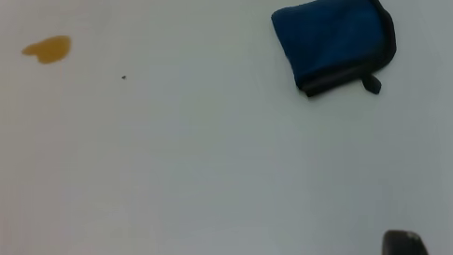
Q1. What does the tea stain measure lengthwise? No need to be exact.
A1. 44mm

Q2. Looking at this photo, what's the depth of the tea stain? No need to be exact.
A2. 605mm

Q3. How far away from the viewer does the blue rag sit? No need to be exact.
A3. 571mm

